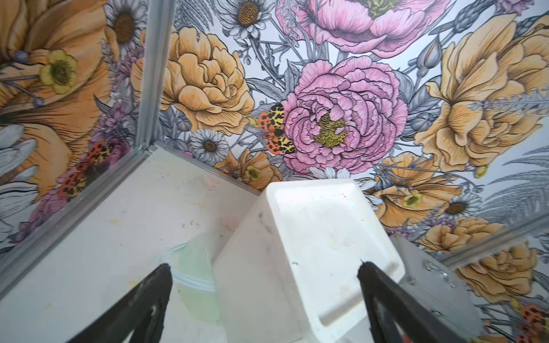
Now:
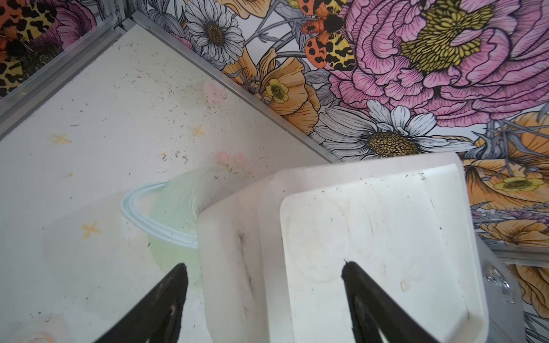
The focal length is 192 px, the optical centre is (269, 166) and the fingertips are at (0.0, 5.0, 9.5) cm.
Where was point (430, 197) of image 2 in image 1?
[351, 204]
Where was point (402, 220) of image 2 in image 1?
[339, 214]
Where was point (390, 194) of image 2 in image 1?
[326, 203]
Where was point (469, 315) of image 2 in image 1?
[393, 264]
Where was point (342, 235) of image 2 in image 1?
[306, 220]
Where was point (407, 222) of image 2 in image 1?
[342, 215]
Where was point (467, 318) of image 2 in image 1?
[392, 265]
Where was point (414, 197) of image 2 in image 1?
[341, 204]
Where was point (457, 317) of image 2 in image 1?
[385, 264]
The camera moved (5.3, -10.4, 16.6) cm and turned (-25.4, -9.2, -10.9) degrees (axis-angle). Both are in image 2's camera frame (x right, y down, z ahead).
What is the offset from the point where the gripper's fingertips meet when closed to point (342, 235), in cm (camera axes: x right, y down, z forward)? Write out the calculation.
In image 1: (306, 220)
Lens distortion: small
Corrected for the turn = (306, 220) rotated by (25.4, 9.2, 10.9) degrees = (335, 143)
Disparity in y = 143 - 235 = -92 px
Pixels from centre = 143 - 166 = -23 px
Depth = (focal length * move down - pixels from centre * move ahead) / disparity = (192 * (-10.4) - (-23) * 16.6) / (-92) = (-1996.8 - (-381.8)) / (-92) = -1615 / (-92) = 17.6 cm
Right of the camera ~ 6.7 cm
Down from the camera ~ 6.0 cm
From the fingertips = (right, down, depth) - fingertips = (6.7, 6.0, 17.6) - (0.0, 5.0, 9.5) = (6.7, 1.0, 8.1) cm
Would closing now pinch that exact spot? no
